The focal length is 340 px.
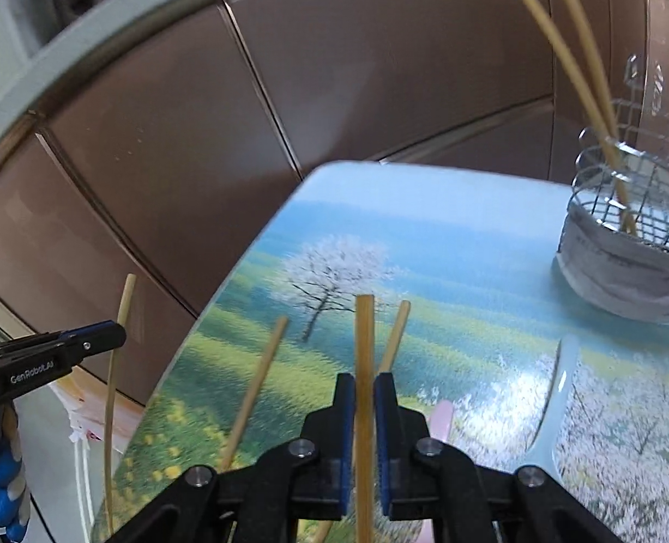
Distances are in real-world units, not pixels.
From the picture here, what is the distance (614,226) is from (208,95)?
415mm

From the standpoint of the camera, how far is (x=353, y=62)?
1.237ft

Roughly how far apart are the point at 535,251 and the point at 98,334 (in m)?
0.360

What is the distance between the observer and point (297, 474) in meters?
0.069

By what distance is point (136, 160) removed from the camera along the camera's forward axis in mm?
346

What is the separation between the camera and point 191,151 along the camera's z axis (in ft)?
1.225

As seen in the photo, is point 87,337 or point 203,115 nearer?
point 87,337

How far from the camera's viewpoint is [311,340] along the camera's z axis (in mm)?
264

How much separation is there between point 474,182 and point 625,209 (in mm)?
197

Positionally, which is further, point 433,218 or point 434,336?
point 433,218

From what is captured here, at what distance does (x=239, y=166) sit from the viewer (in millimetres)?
412

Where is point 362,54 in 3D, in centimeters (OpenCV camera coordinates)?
(3.0, -28.7, 37.3)

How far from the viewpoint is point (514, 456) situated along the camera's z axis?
0.158 m

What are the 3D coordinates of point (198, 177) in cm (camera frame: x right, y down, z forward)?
(-17.7, -12.3, 39.8)

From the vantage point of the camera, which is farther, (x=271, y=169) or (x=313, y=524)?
(x=271, y=169)

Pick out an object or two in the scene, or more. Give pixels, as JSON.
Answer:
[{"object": "wire basket", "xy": [643, 232]}]

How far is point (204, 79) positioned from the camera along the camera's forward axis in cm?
32.5

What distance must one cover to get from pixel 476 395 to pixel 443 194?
0.700 feet
